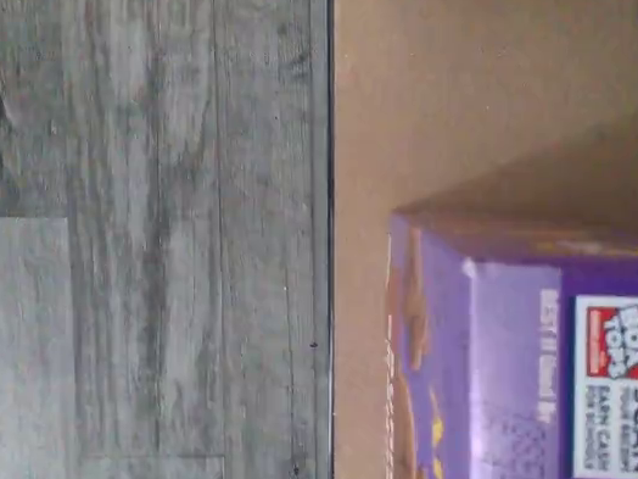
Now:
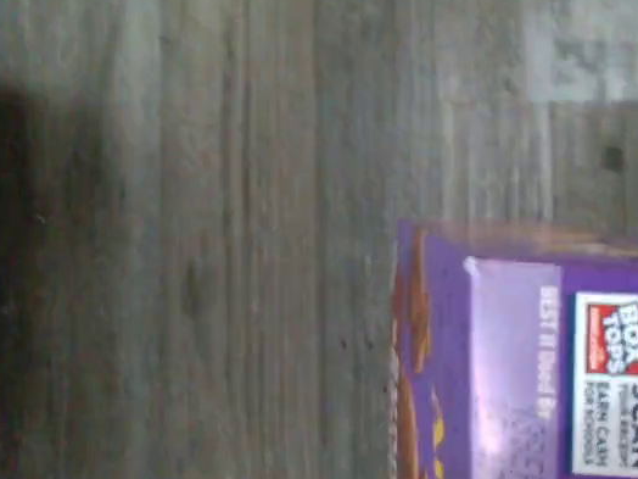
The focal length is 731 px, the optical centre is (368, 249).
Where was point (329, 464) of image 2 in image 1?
out of view
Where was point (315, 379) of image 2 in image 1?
out of view
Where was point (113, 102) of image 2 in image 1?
out of view
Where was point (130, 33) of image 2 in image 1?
out of view
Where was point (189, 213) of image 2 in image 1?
out of view
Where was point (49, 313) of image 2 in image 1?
out of view
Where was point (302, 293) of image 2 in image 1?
out of view
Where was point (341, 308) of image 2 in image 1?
out of view
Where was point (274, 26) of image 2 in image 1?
out of view
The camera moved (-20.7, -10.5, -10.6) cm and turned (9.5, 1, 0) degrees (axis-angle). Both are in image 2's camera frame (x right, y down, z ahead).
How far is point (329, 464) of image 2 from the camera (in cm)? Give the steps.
In image 1: out of view, so can't triangulate
Estimated depth ≈ 47.6 cm
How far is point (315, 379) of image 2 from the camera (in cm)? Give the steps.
In image 1: out of view, so can't triangulate
Estimated depth ≈ 47.9 cm
